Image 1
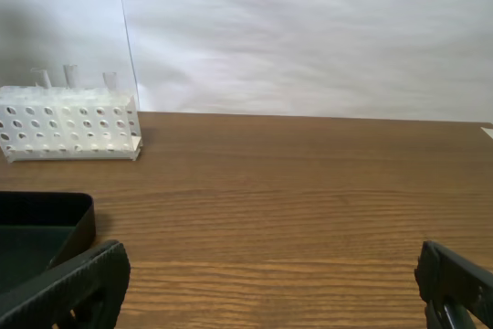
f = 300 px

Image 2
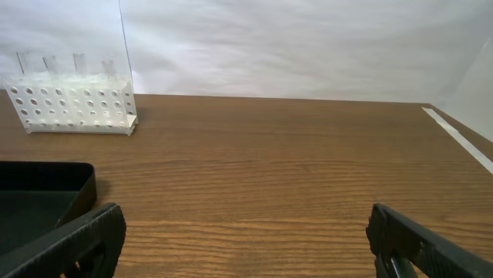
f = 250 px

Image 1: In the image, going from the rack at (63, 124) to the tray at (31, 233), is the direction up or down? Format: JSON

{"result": "down"}

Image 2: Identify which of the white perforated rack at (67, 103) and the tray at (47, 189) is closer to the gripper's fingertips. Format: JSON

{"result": "tray"}

